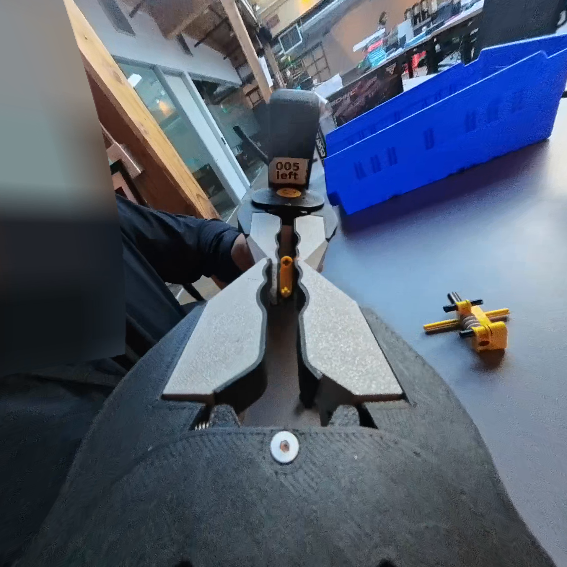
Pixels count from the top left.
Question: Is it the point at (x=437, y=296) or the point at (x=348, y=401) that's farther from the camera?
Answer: point at (x=437, y=296)

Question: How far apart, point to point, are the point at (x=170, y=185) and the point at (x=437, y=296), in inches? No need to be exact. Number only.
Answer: 42

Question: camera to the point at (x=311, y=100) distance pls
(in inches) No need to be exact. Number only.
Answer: 8

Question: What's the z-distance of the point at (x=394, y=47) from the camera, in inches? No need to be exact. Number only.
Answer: 176

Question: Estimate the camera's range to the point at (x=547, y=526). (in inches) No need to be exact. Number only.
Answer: 4

